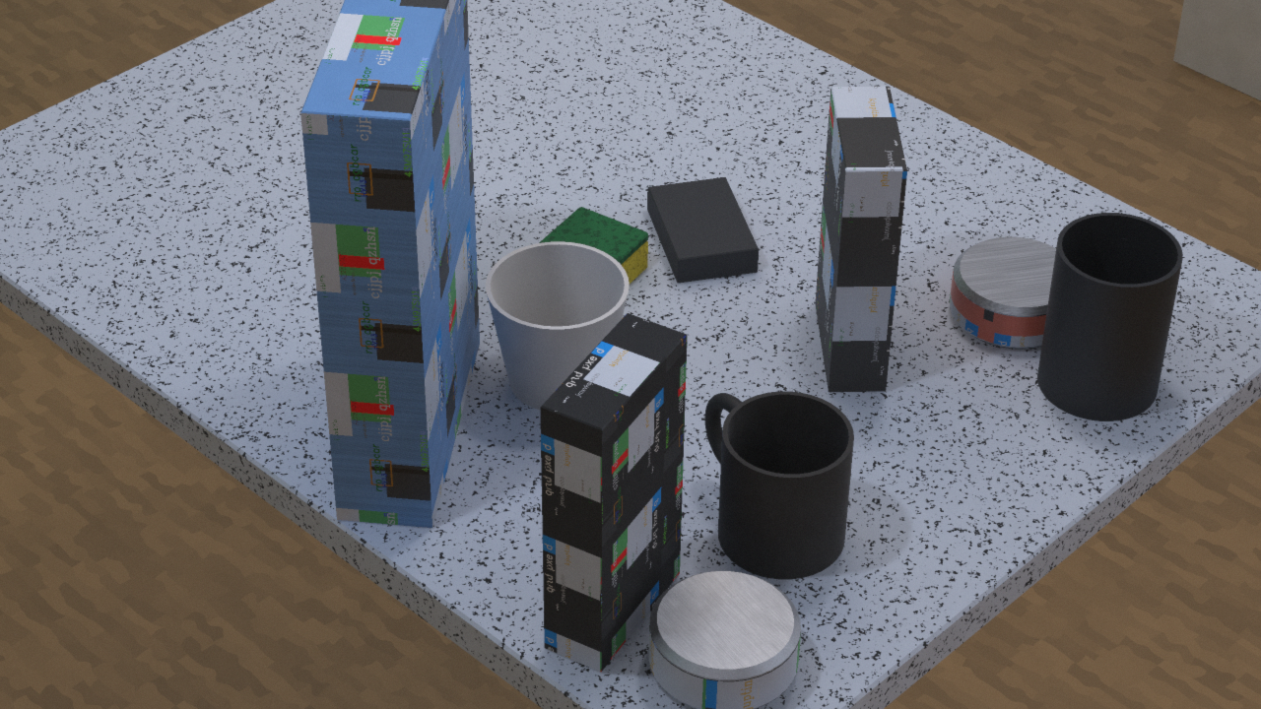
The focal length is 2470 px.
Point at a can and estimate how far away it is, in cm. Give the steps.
Pixel: (1003, 290)
Opposite edges: (952, 283), (1048, 297)
Size in pixels = √((1048 - 952)² + (297 - 283)²) = 97 px
Real size ≈ 6.4 cm
Distance = focal length · real size / size in pixels = 2470 · 6.4 / 97 = 163.0 cm
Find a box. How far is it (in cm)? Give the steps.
Pixel: (860, 237)
Opposite edges: (850, 390), (872, 87)
Size in pixels = √((872 - 850)² + (390 - 87)²) = 304 px
Real size ≈ 19.5 cm
Distance = focal length · real size / size in pixels = 2470 · 19.5 / 304 = 158.4 cm
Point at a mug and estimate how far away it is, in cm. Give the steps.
Pixel: (1107, 320)
Opposite edges: (1094, 419), (1125, 214)
Size in pixels = √((1125 - 1094)² + (419 - 214)²) = 207 px
Real size ≈ 13.2 cm
Distance = focal length · real size / size in pixels = 2470 · 13.2 / 207 = 157.5 cm
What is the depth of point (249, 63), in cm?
188.9
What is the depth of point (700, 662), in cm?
136.0
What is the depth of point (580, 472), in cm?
131.3
